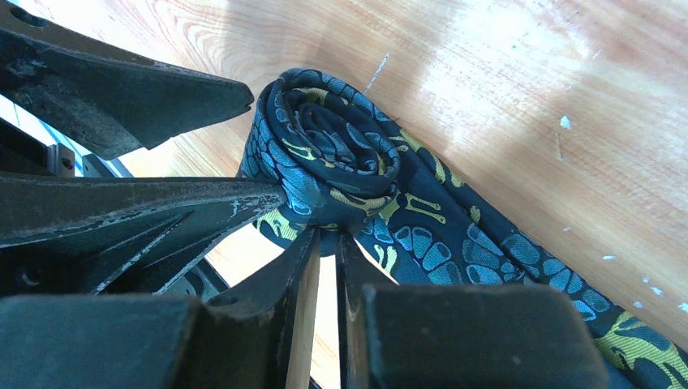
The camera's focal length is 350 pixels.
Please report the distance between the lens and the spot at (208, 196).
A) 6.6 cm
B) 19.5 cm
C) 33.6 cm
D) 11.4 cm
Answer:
D
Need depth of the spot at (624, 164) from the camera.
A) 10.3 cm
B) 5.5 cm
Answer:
A
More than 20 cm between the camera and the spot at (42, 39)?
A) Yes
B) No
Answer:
B
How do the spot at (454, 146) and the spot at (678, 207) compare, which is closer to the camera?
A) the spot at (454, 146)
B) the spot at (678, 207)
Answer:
B
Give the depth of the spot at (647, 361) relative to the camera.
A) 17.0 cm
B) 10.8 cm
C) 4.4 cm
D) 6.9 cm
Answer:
B
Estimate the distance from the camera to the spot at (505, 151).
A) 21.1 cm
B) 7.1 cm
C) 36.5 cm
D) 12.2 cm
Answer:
D
